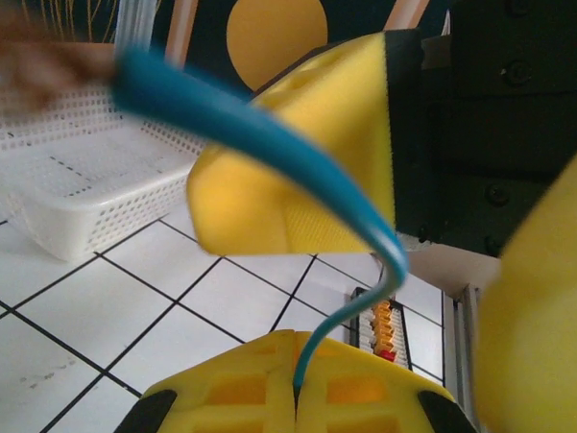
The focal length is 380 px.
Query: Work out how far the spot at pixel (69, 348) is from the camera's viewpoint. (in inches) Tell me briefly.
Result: About 12.3 in from the camera.
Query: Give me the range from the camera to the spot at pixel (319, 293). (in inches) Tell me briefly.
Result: Estimated at 19.3 in.
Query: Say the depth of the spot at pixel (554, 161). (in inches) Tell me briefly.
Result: Around 3.5 in.
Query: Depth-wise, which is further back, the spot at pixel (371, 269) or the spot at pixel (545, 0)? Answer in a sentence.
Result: The more distant is the spot at pixel (371, 269).
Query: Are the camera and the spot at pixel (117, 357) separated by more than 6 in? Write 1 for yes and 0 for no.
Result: 1
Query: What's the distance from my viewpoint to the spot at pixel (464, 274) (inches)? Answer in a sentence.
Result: The spot at pixel (464, 274) sits about 25.7 in away.
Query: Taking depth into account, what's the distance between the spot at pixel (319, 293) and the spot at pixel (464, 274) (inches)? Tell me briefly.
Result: Looks like 12.1 in.
